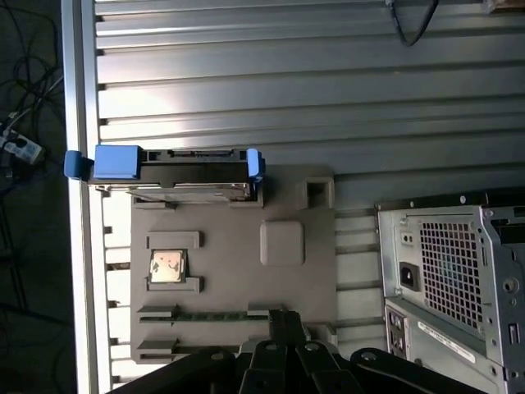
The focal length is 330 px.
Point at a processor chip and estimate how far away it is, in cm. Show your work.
Location: (166, 264)
Edge pixels: (150, 266), (183, 266)
Apparent span = 183 - 150 = 33 px
Actual span ≈ 3.4 cm
Depth = focal length × actual span / apparent span = 330 × 3.4 / 33 = 34.0 cm
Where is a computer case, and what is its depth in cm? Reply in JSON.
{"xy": [447, 280], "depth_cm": 25.6}
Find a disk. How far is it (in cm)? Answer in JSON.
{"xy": [173, 176], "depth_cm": 19.9}
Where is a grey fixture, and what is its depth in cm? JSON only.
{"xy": [283, 206], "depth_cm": 34.7}
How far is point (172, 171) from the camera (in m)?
0.199
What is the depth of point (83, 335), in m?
0.341
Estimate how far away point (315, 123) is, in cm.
36.0
